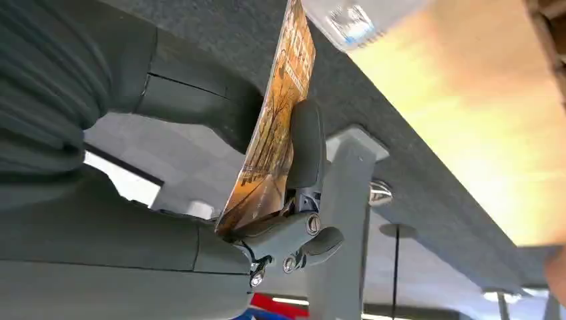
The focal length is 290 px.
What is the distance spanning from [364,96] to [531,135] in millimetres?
1028

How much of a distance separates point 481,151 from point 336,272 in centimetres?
96.5

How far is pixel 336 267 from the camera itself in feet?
3.811

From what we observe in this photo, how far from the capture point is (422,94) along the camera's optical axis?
263mm

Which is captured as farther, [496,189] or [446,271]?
[446,271]

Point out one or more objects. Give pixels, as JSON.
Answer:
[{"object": "card", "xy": [273, 133]}]

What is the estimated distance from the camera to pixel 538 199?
0.346 metres

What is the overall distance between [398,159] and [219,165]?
3.920 feet

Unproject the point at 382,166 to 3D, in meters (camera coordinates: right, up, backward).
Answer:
(0.567, -0.025, -1.649)

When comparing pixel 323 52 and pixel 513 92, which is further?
pixel 323 52

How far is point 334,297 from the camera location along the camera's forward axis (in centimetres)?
110.1

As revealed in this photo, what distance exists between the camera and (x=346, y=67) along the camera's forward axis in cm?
115.6

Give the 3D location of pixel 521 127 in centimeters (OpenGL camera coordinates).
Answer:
(22.1, 3.3, -26.5)

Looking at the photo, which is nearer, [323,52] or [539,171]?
[539,171]

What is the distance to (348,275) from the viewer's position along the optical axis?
3.895 feet

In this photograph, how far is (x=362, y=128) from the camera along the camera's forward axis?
140.9 cm

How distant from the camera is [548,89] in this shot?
228 millimetres

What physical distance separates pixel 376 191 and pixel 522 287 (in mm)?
2157
